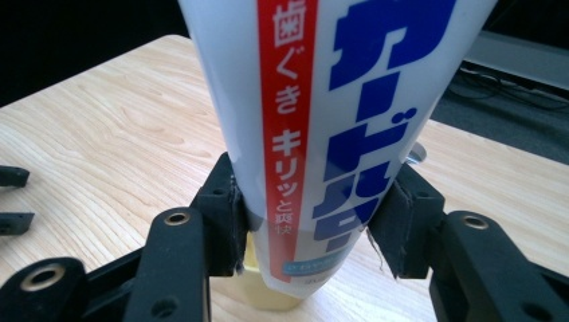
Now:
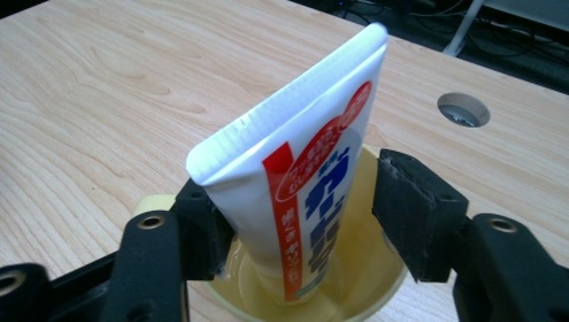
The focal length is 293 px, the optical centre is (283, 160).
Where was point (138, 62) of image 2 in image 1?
[158, 118]
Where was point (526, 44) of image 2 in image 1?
[495, 88]
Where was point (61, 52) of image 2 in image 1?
[98, 112]
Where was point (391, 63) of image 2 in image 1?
hidden
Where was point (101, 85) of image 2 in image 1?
[130, 137]
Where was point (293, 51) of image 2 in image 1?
hidden
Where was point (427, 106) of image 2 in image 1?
hidden
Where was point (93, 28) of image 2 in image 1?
[122, 92]
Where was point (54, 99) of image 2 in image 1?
[95, 149]
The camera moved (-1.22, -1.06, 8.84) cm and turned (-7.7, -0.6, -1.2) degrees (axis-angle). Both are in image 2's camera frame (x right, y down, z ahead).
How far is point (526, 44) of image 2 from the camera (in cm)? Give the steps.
In image 1: (495, 88)
Lens distortion: small
Corrected for the turn = (495, 88) rotated by (7.7, 0.6, 1.2) degrees = (511, 49)
Shift in x = 511 - 526 = -15 px
Pixels from centre = 511 - 283 = 228 px
Depth = (focal length * move right - pixels from centre * move ahead) / shift = (293 * (-1.22) - 228 * 8.84) / (-15) = (-357.46 - 2015.52) / (-15) = -2372.98 / (-15) = 158.2 cm
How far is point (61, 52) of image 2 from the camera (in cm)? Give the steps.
In image 1: (98, 112)
Lens distortion: small
Corrected for the turn = (98, 112) rotated by (7.7, 0.6, 1.2) degrees = (98, 67)
Shift in x = 98 - 61 = 37 px
Pixels from centre = 98 - 283 = -185 px
Depth = (focal length * move right - pixels from centre * move ahead) / shift = (293 * (-1.22) - (-185) * 8.84) / 37 = (-357.46 - (-1635.4)) / 37 = 1277.94 / 37 = 34.5 cm
